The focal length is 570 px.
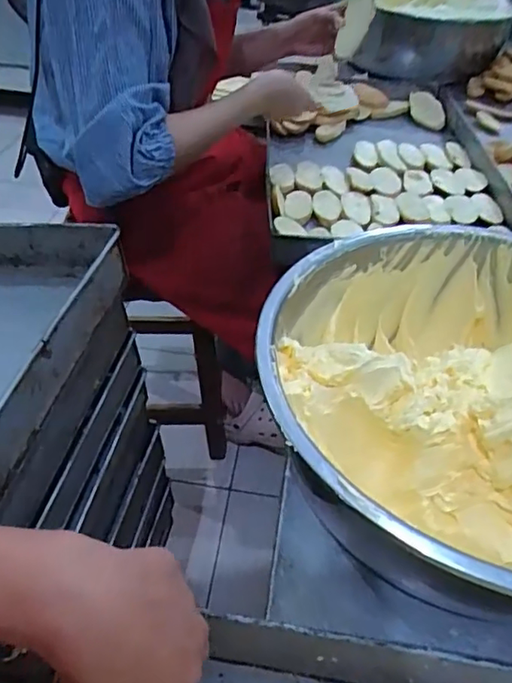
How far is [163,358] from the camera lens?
154.5 cm

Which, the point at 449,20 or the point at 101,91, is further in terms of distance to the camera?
the point at 449,20

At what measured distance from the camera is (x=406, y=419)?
449 millimetres

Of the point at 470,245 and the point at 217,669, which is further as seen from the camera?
the point at 470,245

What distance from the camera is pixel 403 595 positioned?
0.444 metres

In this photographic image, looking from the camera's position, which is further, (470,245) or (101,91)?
(101,91)

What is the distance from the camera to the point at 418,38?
4.355ft

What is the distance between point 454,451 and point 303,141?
0.773 m

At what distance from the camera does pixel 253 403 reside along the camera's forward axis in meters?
1.223

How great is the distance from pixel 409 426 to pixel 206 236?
21.53 inches

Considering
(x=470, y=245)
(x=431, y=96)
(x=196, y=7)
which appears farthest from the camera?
(x=431, y=96)

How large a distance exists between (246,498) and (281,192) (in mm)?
653

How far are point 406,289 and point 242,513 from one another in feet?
2.405

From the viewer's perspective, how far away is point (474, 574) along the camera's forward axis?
31.7cm

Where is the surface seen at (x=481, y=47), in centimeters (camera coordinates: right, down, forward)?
(50.4, -65.7, 133.2)

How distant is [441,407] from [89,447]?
341mm

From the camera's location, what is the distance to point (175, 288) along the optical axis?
938mm

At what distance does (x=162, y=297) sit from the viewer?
3.200ft

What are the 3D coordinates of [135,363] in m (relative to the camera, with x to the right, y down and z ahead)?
(-0.146, 0.027, 0.689)

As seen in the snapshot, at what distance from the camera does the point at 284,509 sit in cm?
50.3

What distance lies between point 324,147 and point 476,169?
27.4 cm

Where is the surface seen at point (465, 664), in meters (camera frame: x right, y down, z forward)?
(0.130, 0.200, 0.349)

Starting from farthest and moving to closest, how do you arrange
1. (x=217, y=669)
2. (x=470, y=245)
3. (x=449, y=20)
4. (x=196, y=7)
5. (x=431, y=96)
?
(x=449, y=20)
(x=431, y=96)
(x=196, y=7)
(x=470, y=245)
(x=217, y=669)
